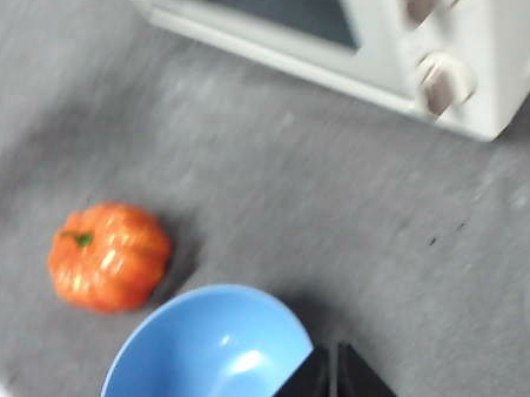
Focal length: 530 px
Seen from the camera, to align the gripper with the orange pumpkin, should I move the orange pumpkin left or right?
right

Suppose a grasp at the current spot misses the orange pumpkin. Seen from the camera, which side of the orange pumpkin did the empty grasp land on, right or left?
right

